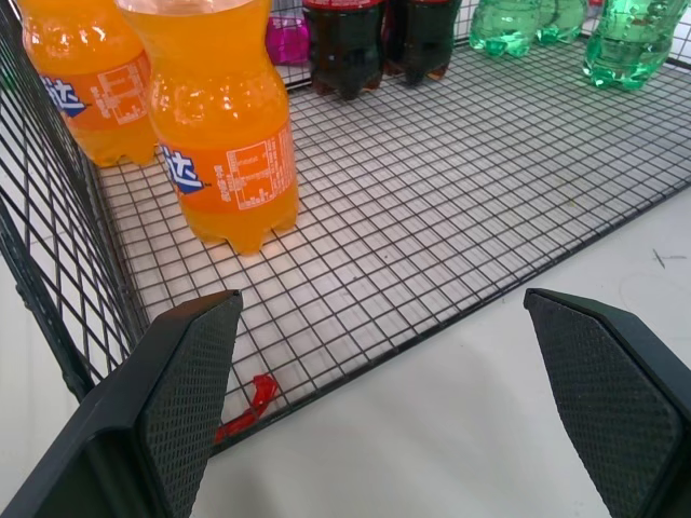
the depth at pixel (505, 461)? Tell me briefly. Pixel (505, 461) sits 151 mm from the camera.
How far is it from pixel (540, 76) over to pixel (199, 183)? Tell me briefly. Going straight from pixel (540, 76) to pixel (199, 183) covers 331 mm.
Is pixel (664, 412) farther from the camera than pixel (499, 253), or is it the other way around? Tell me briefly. Comparing how far pixel (664, 412) and pixel (499, 253) are from the camera, the farther is pixel (499, 253).
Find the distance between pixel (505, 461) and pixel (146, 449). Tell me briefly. The distance separating pixel (505, 461) and pixel (146, 449) is roughly 133 mm.
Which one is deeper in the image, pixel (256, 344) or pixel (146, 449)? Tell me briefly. Between pixel (146, 449) and pixel (256, 344), the object deeper in the scene is pixel (256, 344).
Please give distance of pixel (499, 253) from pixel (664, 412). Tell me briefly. The distance separating pixel (499, 253) and pixel (664, 412) is roughly 171 mm.
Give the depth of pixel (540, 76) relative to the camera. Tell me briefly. Looking through the camera, pixel (540, 76) is about 379 mm away.
